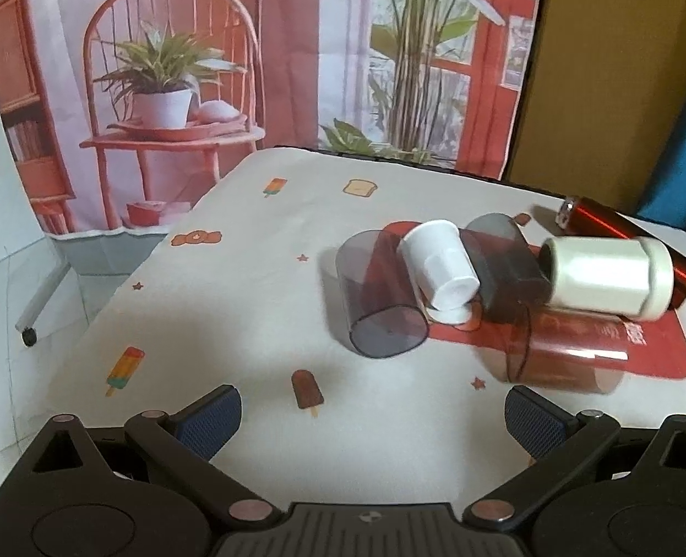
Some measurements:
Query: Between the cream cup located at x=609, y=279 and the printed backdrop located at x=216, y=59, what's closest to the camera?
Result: the cream cup
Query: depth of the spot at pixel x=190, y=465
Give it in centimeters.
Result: 7.3 cm
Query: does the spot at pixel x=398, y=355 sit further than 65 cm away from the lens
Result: no
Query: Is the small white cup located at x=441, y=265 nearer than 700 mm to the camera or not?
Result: yes
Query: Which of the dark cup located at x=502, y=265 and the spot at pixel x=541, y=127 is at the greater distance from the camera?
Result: the spot at pixel x=541, y=127
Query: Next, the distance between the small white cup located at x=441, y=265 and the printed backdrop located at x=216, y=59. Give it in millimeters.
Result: 603 mm
